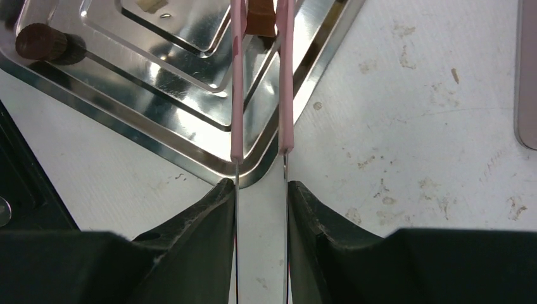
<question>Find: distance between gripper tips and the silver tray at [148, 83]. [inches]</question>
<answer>Roughly 5.6 in</answer>
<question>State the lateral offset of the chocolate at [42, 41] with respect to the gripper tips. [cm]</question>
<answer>Left by 16.9 cm</answer>
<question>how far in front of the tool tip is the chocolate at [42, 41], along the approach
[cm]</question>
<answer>Roughly 11.6 cm</answer>
